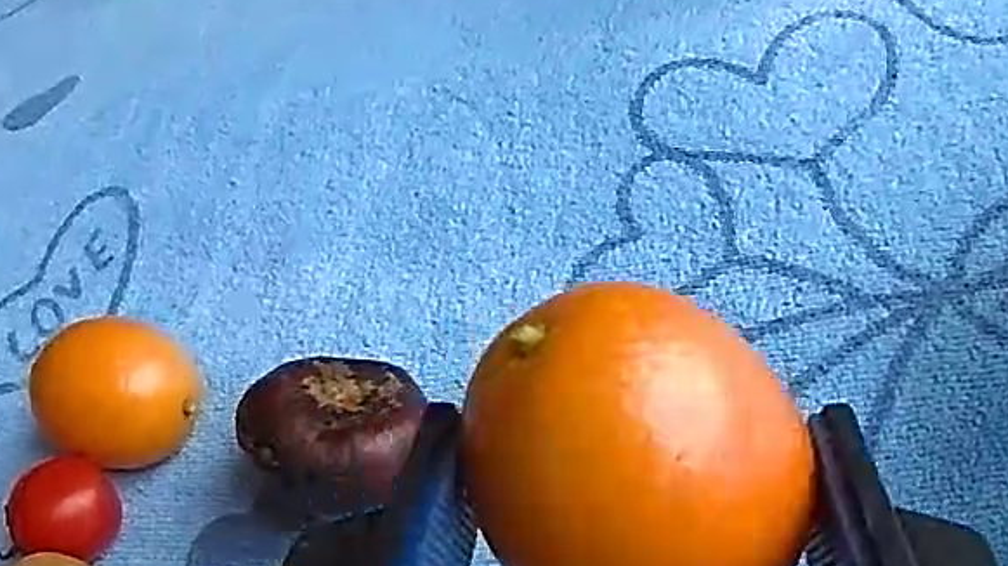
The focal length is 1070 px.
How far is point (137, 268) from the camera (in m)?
0.297
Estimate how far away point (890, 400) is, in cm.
21.3
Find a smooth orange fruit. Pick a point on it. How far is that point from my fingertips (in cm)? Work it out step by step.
Where the fingertips would meet: at (639, 463), depth ≈ 12.9 cm
Smooth orange fruit: at (637, 460), depth ≈ 9.9 cm
Forward = object depth − fingertip depth = 9.9 − 12.9 = -3.0 cm
Right of the fingertips ≈ 0.0 cm
Down from the fingertips ≈ -0.9 cm
Distance = √(forward² + right² + down²) = √((-3.0)² + 0.0² + (-0.9)²) = 3.1 cm
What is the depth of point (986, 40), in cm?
29.4
